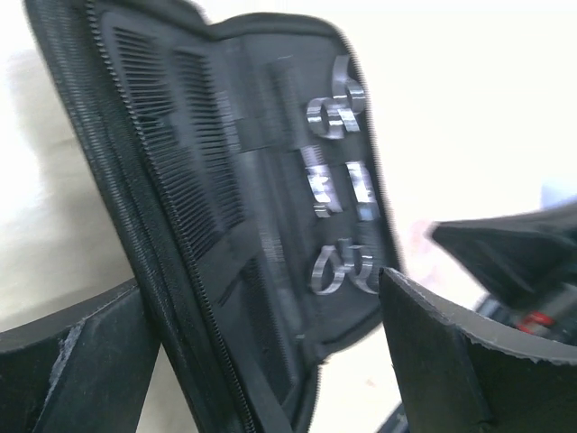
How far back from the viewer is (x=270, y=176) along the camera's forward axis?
209 millimetres

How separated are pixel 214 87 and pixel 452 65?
308 mm

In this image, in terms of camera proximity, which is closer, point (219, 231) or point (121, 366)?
point (121, 366)

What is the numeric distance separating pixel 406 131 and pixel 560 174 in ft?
1.444

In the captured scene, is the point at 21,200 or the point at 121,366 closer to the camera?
the point at 121,366

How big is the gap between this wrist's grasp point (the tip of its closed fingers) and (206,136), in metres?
0.075

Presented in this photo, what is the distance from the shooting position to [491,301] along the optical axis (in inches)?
17.07

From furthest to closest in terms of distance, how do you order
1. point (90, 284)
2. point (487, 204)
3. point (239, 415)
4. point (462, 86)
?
point (487, 204)
point (462, 86)
point (90, 284)
point (239, 415)

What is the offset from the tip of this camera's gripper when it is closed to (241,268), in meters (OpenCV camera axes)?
(-0.019, 0.001, 0.031)

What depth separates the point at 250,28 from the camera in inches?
7.83

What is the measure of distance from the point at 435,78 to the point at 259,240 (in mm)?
276

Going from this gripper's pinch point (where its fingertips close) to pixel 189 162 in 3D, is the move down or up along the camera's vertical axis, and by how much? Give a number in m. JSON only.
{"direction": "up", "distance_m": 0.049}

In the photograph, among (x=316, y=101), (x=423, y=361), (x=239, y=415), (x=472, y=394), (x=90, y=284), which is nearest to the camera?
(x=472, y=394)

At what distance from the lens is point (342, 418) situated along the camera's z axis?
0.853 feet

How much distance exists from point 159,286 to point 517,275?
0.234 m

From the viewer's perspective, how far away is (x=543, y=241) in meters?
0.220

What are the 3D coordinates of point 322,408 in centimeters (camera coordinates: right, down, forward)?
(2.0, 13.3, 24.6)

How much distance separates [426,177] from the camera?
0.342 meters

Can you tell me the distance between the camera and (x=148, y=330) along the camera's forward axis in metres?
0.121

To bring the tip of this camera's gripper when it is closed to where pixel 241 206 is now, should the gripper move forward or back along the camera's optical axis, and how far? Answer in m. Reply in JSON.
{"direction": "forward", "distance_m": 0.039}

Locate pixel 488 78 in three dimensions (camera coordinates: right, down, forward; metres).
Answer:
(0.247, -0.180, 0.443)

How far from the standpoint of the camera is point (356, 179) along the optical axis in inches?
9.99

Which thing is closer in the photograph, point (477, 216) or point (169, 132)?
point (169, 132)

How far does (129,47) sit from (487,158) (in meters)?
0.435

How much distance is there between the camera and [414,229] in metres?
0.326

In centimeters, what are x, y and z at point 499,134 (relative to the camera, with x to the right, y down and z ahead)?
(27.3, -11.3, 46.5)

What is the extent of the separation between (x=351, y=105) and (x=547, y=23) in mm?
504
